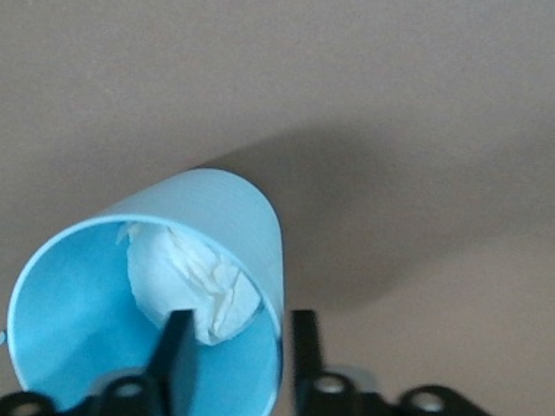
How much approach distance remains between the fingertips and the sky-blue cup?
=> Approx. 0.5 in
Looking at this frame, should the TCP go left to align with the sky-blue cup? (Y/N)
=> Y
